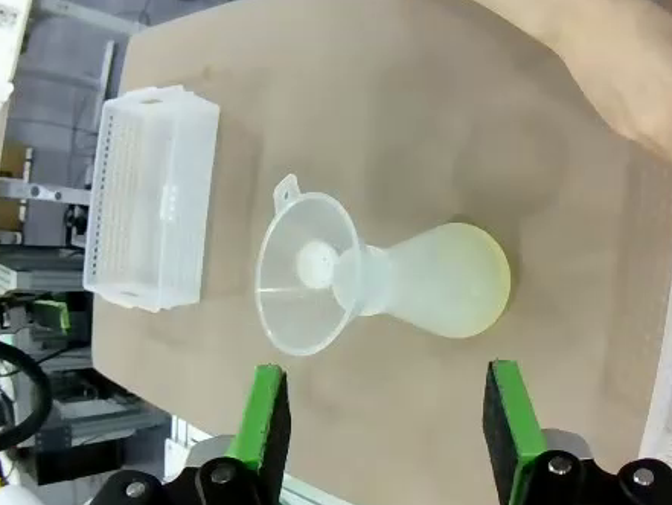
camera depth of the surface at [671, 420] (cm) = 37.0
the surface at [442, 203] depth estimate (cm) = 51.3
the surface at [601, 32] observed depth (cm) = 28.3
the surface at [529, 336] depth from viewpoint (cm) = 45.6
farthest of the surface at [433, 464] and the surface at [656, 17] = surface at [433, 464]
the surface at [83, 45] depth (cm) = 297.3
